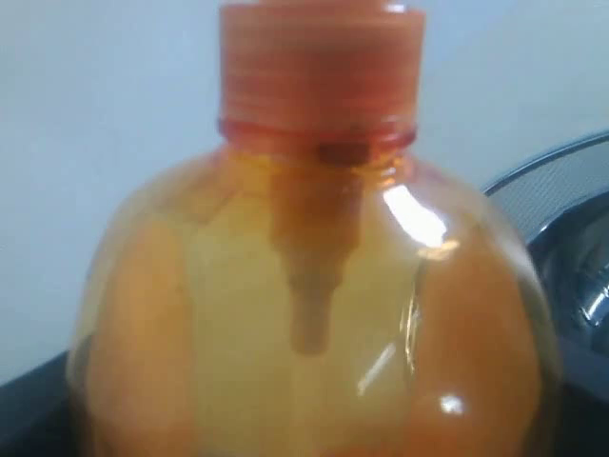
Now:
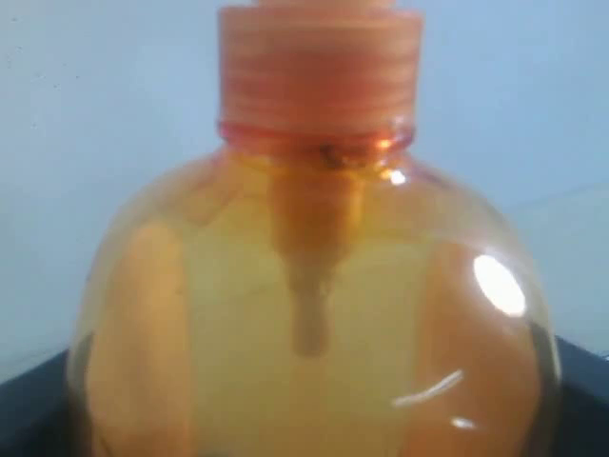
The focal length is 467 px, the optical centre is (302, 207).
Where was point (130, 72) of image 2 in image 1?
out of view
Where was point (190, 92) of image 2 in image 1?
out of view
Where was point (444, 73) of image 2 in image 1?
out of view
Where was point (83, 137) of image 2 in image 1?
out of view
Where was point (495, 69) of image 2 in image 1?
out of view
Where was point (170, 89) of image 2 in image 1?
out of view
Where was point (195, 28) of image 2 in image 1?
out of view
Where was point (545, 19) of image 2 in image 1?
out of view
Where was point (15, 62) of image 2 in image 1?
out of view
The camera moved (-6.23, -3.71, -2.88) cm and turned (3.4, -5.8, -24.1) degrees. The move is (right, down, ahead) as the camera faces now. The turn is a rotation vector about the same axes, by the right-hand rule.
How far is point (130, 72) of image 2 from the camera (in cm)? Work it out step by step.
Match in image 1: out of view, so can't triangulate
Estimated depth: about 42.0 cm
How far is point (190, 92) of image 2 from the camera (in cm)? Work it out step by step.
Match in image 1: out of view, so can't triangulate
Estimated depth: about 44.3 cm
